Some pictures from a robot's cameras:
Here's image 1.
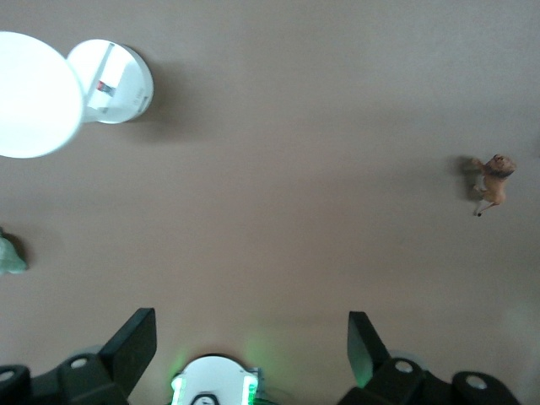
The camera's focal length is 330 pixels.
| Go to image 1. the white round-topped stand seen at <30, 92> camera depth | 31.1 cm |
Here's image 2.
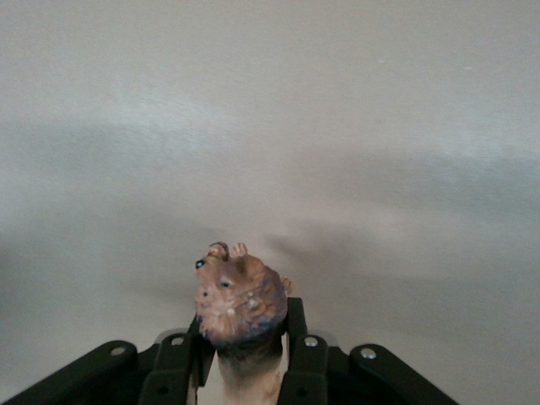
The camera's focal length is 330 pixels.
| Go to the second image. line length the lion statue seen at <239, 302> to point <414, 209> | 13.0 cm |
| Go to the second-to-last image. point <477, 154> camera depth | 56.4 cm |
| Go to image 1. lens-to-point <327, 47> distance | 50.0 cm |
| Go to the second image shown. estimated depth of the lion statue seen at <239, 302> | 11.5 cm |
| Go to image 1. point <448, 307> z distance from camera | 67.8 cm |
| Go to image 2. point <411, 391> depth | 9.1 cm |
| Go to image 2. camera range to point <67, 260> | 23.2 cm |
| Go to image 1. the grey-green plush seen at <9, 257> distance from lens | 59.0 cm |
